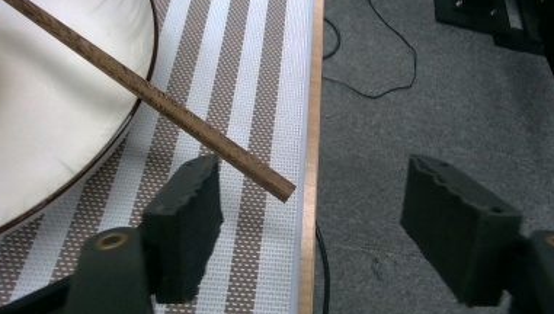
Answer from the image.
Question: Depth of pixel (151, 253) from the viewer? A rough figure will do.
Answer: roughly 0.07 meters

Question: The grey floor near (448, 79) and the chopstick near (157, 102): which one is nearer to the camera?
Answer: the chopstick

Question: What's the range from the camera to the striped placemat near (259, 71)? A rough figure will do.
Answer: roughly 0.17 meters

Question: What's the as-the-crow-flies distance from the chopstick near (157, 102) to the striped placemat near (259, 71)? A rough figure will do.
Answer: roughly 0.08 meters

Question: Estimate how far the grey floor near (448, 79) lies from pixel (151, 253) in the physical scene. A rough figure will do.
Answer: roughly 1.19 meters

Question: Need depth of pixel (468, 137) from the camera. A rough figure will do.
Answer: roughly 0.97 meters

Question: If I'm looking through this camera, how far away is pixel (477, 95)? A rough figure will do.
Answer: roughly 1.04 meters

